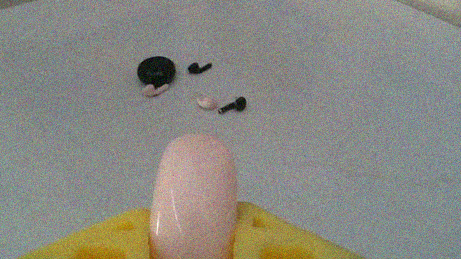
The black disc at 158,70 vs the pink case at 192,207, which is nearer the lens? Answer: The pink case
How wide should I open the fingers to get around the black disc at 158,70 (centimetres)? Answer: About 4.8 centimeters
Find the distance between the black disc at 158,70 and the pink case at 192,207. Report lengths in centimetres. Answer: About 35.8 centimeters
